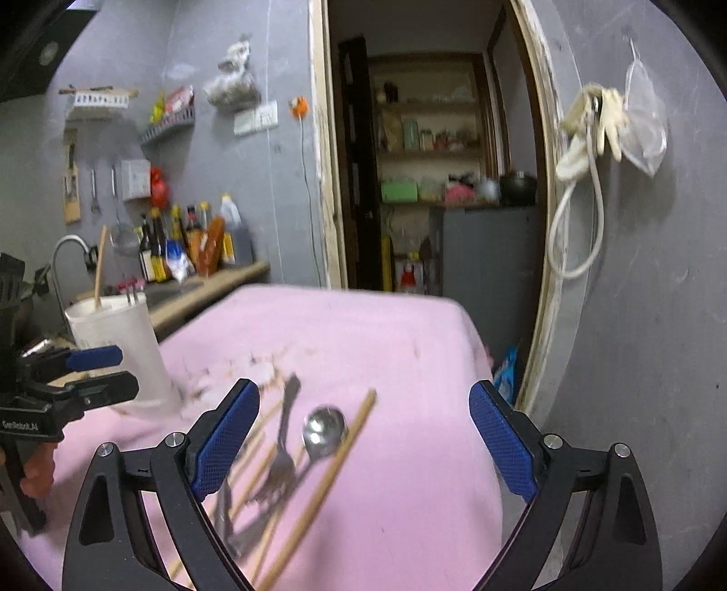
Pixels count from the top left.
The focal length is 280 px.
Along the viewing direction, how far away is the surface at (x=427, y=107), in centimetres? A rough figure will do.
164 centimetres
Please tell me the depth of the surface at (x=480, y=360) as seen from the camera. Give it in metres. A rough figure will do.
0.36 metres
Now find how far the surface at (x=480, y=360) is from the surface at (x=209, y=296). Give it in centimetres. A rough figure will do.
63 centimetres
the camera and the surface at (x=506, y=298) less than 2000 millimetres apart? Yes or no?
yes
